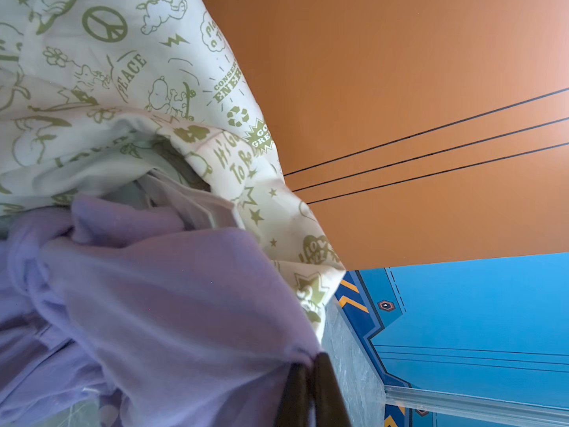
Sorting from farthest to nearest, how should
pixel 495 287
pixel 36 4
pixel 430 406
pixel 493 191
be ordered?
pixel 430 406 → pixel 495 287 → pixel 493 191 → pixel 36 4

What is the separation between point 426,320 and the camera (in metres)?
0.650

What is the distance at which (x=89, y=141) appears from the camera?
188mm

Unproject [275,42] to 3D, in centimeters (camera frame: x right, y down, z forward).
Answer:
(-1.1, -24.3, 40.9)

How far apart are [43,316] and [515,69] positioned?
20.12 inches

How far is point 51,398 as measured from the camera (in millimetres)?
212

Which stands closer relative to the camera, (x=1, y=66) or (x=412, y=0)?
(x=1, y=66)

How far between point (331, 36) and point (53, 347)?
426mm

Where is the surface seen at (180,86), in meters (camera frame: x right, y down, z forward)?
(-0.114, -0.133, 0.315)

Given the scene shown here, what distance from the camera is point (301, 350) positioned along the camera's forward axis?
8.8cm

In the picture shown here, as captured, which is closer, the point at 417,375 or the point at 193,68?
the point at 193,68

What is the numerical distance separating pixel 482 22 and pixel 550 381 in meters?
0.840

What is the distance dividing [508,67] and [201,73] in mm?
381

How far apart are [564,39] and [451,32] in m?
0.125

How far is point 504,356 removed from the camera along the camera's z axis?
62.4cm

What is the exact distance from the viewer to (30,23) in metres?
0.213

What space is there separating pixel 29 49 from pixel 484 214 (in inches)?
23.30

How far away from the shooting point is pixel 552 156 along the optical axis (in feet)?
1.125

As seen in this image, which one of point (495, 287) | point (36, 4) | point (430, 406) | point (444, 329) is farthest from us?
point (430, 406)

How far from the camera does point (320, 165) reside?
0.503 meters

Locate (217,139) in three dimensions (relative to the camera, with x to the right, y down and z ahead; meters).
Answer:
(-0.052, -0.056, 0.221)

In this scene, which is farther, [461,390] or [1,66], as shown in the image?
[461,390]

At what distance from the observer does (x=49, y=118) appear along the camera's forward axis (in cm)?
18.4
